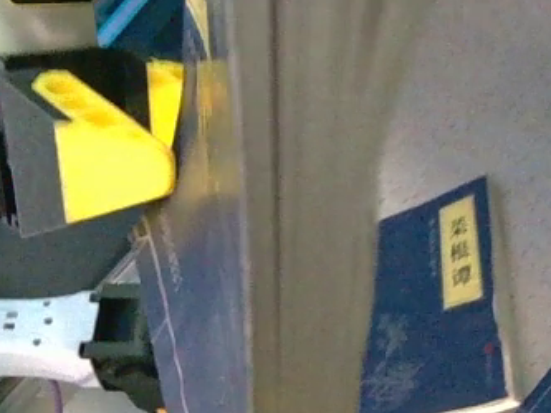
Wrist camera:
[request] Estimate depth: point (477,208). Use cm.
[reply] 49.5
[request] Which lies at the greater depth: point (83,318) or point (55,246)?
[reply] point (55,246)
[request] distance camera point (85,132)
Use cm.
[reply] 20.6
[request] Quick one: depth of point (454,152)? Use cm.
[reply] 56.3
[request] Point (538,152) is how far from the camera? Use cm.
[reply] 50.2
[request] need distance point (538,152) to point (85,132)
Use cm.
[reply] 39.8
